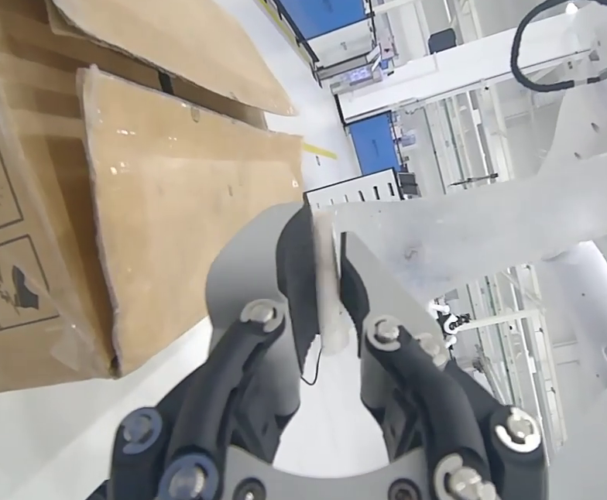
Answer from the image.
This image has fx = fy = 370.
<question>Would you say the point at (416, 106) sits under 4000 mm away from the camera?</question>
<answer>Nope.</answer>
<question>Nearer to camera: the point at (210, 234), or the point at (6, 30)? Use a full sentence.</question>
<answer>Measured from the camera, the closer of the point at (210, 234) and the point at (6, 30) is the point at (6, 30).</answer>
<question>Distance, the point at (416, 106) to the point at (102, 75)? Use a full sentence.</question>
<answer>The actual distance between the point at (416, 106) and the point at (102, 75) is close to 7668 mm.</answer>
